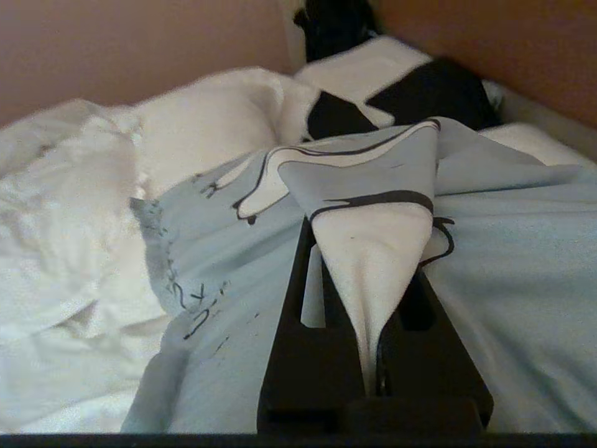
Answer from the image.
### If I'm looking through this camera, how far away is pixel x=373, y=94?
about 1102 mm

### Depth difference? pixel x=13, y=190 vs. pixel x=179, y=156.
about 264 mm

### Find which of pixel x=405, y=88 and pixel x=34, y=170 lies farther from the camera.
pixel x=34, y=170

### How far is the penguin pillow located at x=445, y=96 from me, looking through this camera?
about 962 mm

